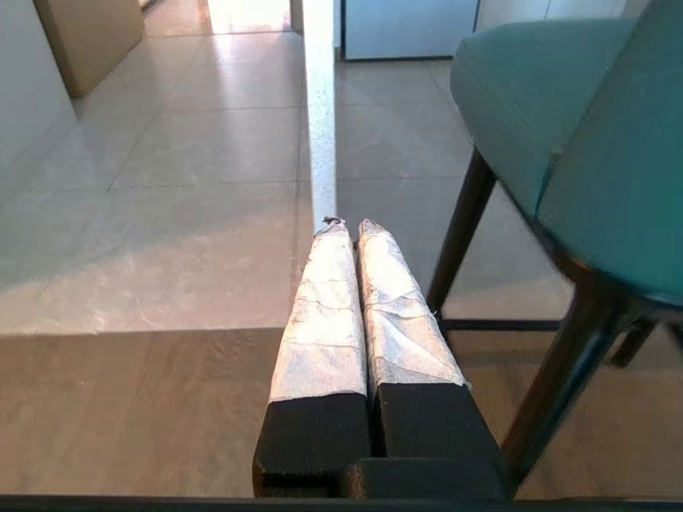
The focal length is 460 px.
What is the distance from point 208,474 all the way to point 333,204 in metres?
0.504

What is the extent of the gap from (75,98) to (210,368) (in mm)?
1738

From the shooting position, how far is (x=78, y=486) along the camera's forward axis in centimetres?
72.2

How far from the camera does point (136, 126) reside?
1791 mm

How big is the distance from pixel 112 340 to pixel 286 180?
732 mm

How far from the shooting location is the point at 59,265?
3.720ft

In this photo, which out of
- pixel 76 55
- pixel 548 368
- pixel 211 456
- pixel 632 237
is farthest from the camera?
pixel 76 55

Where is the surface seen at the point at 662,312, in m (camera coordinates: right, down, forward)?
(0.203, 0.036, 0.305)

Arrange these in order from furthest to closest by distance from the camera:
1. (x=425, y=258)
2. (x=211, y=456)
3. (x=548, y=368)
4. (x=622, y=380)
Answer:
(x=425, y=258) > (x=622, y=380) > (x=211, y=456) > (x=548, y=368)

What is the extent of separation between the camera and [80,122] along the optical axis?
1.823 meters

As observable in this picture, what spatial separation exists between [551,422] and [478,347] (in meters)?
0.528

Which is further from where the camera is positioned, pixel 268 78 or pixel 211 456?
pixel 268 78

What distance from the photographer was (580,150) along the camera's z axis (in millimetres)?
285

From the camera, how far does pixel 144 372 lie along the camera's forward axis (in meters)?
0.894

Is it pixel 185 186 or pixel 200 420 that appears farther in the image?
pixel 185 186

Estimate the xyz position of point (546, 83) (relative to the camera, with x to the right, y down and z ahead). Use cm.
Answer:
(17.2, -14.5, 40.2)

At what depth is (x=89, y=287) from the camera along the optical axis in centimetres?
107.6

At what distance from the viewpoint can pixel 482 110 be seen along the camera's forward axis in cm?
44.6

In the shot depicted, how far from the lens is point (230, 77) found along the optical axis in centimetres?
216.5

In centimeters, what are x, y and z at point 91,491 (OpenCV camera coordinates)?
(-40.6, 38.2, 71.4)

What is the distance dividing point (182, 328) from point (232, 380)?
0.185m

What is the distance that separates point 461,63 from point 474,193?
17.5cm

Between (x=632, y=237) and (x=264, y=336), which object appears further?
(x=264, y=336)
